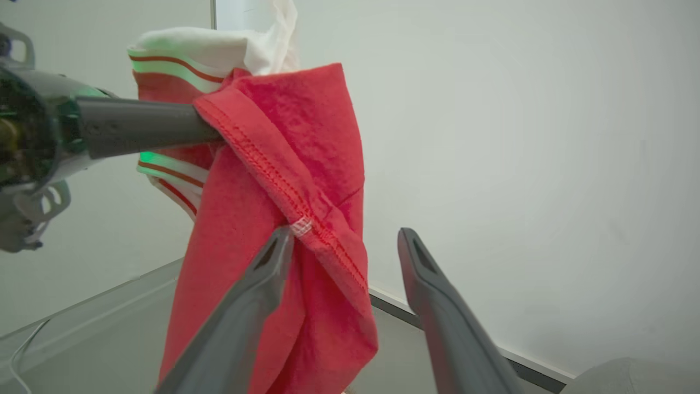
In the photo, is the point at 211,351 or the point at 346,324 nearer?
the point at 211,351

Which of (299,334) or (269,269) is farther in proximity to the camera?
(299,334)

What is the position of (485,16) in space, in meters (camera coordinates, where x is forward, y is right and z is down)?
(0.498, 0.263, -0.388)

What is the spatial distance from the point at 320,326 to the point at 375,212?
65.3 centimetres

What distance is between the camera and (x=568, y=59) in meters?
0.45

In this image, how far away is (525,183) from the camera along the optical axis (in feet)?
1.78

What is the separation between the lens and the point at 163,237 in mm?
765

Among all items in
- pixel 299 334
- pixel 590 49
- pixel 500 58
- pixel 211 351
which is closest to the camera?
pixel 211 351

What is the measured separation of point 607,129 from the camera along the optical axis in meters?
0.45

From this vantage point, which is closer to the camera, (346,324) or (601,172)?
(346,324)

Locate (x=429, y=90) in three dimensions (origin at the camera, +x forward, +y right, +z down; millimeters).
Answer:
(598, 180, -287)

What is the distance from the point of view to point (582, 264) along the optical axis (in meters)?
0.53

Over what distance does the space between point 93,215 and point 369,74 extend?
29.51 inches

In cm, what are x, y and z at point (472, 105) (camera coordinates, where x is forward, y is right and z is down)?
(55.7, 26.0, -23.7)

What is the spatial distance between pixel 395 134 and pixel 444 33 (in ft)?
0.76

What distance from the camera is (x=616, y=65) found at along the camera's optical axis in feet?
1.36

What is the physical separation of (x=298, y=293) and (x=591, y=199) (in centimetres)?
60.6

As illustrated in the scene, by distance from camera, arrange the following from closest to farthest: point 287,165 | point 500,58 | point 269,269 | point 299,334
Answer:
point 269,269, point 287,165, point 299,334, point 500,58

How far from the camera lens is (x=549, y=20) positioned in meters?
0.45

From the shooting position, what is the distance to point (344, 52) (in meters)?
0.69

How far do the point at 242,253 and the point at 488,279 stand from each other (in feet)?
2.19

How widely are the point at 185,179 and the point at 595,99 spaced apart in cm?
62.6

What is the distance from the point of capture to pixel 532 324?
2.019 ft
